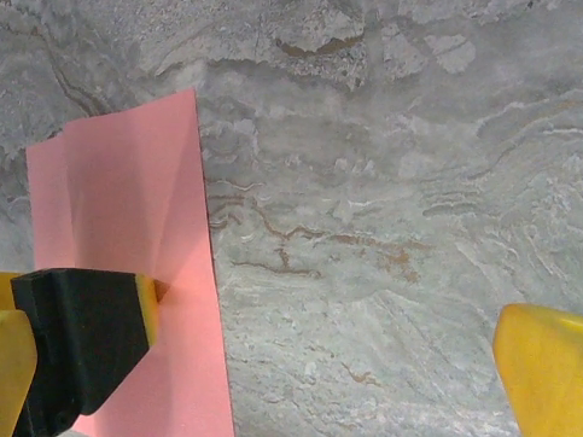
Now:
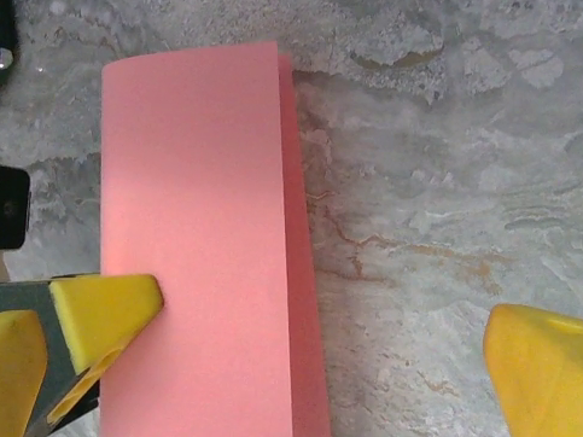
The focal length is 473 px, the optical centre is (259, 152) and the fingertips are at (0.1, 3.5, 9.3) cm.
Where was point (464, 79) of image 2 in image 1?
[383, 65]
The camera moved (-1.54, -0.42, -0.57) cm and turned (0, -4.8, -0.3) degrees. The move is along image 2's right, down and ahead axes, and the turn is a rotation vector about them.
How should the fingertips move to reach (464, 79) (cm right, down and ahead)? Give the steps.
Same point in image 1: (383, 65)
Lens distortion: small
Corrected for the turn = (383, 65) rotated by (0, 4.8, 0.3) degrees = (427, 63)
Parallax in x = 427 - 464 = -37 px
Pixels from centre = 427 - 259 = 168 px
Depth = (focal length * move right - pixels from centre * move ahead) / parallax = (473 * (-1.54) - 168 * (-0.57)) / (-37) = (-728.42 - (-95.76)) / (-37) = -632.66 / (-37) = 17.1 cm
Right of the camera = (x - centre x) * depth / focal length = (464 - 259) * 17.1 / 473 = 7.4 cm
Down from the camera = (y - centre y) * depth / focal length = (79 - 152) * 17.1 / 473 = -2.6 cm
Offset = (right, down, depth) - fingertips = (7.4, -2.6, 17.1) - (0.1, 3.5, 9.3) = (7.3, -6.1, 7.8) cm
If I closed now, would that point be between the fingertips? no
